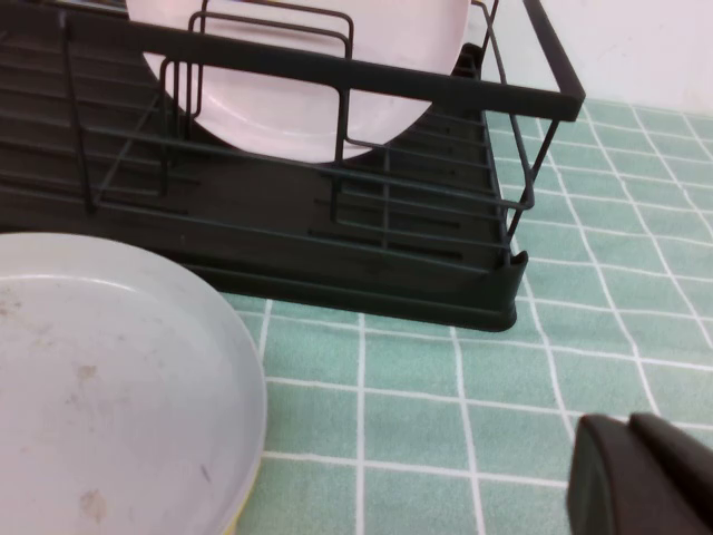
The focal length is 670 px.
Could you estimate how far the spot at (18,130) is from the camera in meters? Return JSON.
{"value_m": 0.405}

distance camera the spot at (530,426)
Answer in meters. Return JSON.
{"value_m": 0.308}

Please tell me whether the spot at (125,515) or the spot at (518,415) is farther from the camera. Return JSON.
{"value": "spot at (518,415)"}

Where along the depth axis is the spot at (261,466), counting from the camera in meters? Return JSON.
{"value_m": 0.273}

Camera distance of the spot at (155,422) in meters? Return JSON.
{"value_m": 0.275}

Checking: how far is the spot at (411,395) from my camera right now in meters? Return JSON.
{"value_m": 0.310}

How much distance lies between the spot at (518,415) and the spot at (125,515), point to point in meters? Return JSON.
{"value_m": 0.173}

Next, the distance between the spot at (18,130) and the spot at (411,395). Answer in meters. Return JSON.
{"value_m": 0.283}

